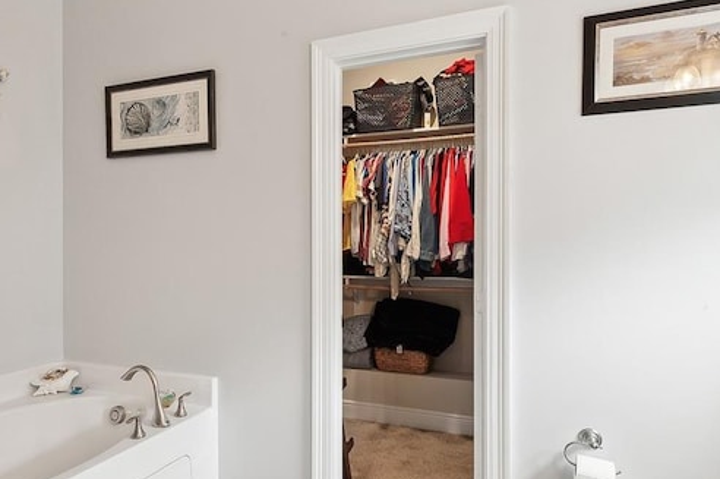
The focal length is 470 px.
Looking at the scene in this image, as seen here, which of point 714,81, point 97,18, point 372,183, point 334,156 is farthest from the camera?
point 372,183

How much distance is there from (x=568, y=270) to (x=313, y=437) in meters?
1.14

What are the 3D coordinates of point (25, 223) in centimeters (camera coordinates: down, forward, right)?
(-8, 215, -162)

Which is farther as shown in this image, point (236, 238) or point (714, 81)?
point (236, 238)

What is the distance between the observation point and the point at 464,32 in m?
1.73

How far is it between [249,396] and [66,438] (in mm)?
867

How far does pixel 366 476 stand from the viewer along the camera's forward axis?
8.01 feet

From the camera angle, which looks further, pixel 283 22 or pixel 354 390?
pixel 354 390

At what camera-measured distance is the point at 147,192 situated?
2.16m

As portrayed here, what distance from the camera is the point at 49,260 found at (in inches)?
88.9

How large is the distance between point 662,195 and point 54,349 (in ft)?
8.88

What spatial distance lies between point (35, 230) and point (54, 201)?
0.18 meters

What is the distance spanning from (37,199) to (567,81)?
2373 millimetres

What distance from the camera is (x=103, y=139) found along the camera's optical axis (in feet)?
7.39

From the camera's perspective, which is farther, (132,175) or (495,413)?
(132,175)

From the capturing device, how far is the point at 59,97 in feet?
7.63

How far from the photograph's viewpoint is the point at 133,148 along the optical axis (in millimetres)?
2165

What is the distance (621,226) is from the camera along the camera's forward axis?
1564 millimetres

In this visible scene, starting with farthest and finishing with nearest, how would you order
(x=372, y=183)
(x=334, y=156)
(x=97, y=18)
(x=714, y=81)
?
1. (x=372, y=183)
2. (x=97, y=18)
3. (x=334, y=156)
4. (x=714, y=81)

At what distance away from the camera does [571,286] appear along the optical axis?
5.27ft

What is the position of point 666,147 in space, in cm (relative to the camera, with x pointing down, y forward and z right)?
(-28, 153, 94)

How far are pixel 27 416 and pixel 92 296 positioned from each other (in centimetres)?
60

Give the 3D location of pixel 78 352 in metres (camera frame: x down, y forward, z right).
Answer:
(0.58, 2.28, -1.45)
